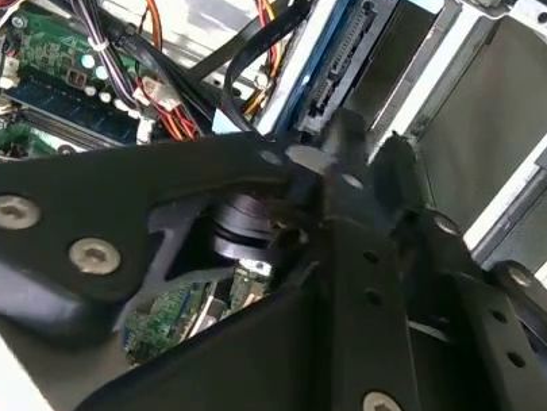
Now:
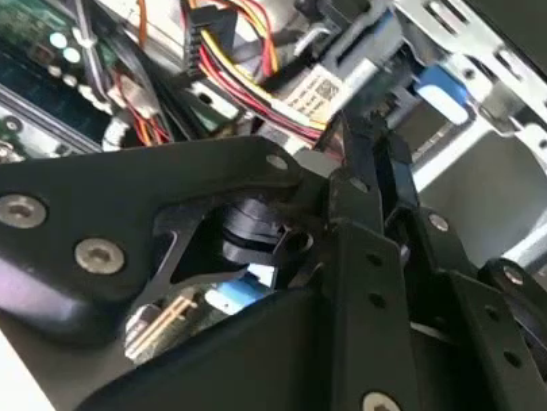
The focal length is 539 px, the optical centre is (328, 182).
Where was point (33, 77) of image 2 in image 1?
[73, 101]
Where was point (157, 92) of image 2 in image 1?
[175, 84]
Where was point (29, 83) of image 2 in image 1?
[69, 106]
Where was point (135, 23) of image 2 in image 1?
[150, 29]
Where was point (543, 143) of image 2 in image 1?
[542, 17]
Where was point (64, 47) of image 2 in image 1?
[93, 67]
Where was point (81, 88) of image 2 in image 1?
[116, 102]
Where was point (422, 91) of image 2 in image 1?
out of view
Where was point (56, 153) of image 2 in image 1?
hidden
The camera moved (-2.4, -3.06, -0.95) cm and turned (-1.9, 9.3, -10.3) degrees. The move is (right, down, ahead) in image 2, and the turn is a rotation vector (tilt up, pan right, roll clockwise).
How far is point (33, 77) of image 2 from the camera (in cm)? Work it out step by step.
In image 1: (73, 101)
Lens distortion: small
Without the rotation = (73, 101) rotated by (1.9, -9.3, 10.3) degrees = (-23, 17)
Disparity in y = 17 - 77 = -60 px
Pixels from centre = 17 - 182 = -165 px
Depth = (focal length * move down - pixels from centre * move ahead) / disparity = (539 * (-3.06) - (-165) * (-0.95)) / (-60) = (-1649.34 - 156.75) / (-60) = -1806.09 / (-60) = 30.1 cm
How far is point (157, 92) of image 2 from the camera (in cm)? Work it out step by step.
In image 1: (175, 84)
Lens distortion: small
Without the rotation = (175, 84) rotated by (1.9, -9.3, 10.3) degrees = (98, 23)
Disparity in y = 23 - 92 = -69 px
Pixels from centre = 23 - 182 = -159 px
Depth = (focal length * move down - pixels from centre * move ahead) / disparity = (539 * (-3.06) - (-159) * (-0.95)) / (-69) = (-1649.34 - 151.05) / (-69) = -1800.39 / (-69) = 26.1 cm
